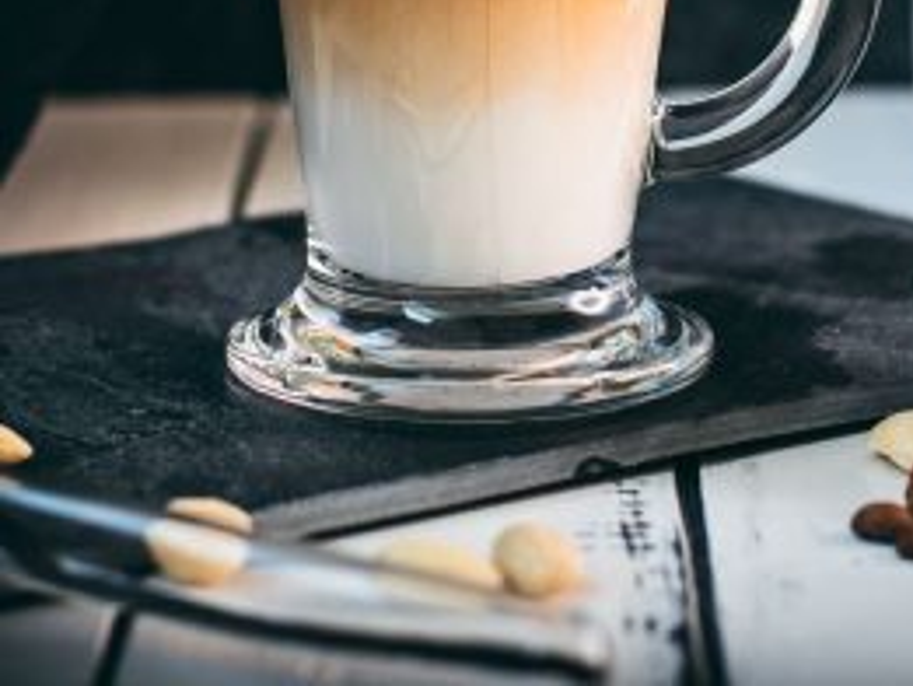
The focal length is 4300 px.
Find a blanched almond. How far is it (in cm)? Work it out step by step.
Position in the image: (194, 554)
Opposite edges: (145, 540), (243, 565)
Apparent size = √((243 - 145)² + (565 - 540)²) = 101 px
Physical size ≈ 1.2 cm
Distance = focal length × physical size / apparent size = 4300 × 1.2 / 101 = 51.1 cm
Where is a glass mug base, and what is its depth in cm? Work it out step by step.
Position in the image: (470, 348)
Opposite edges: (229, 348), (711, 344)
Apparent size = √((711 - 229)² + (348 - 344)²) = 482 px
Physical size ≈ 6.7 cm
Distance = focal length × physical size / apparent size = 4300 × 6.7 / 482 = 59.8 cm
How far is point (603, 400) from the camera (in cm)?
59.0
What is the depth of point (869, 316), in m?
0.63
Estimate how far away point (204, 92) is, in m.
0.89
